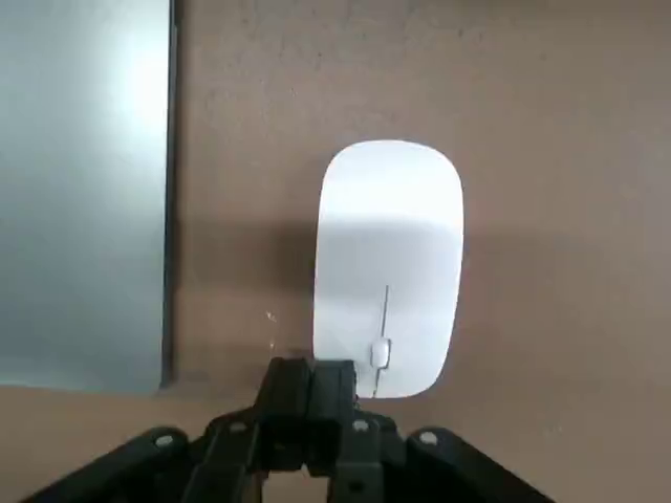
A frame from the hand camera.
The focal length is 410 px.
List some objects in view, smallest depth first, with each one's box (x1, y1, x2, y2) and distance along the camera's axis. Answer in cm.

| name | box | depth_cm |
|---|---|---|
| silver laptop | [0, 0, 176, 393] | 15.7 |
| white computer mouse | [313, 140, 463, 398] | 16.3 |

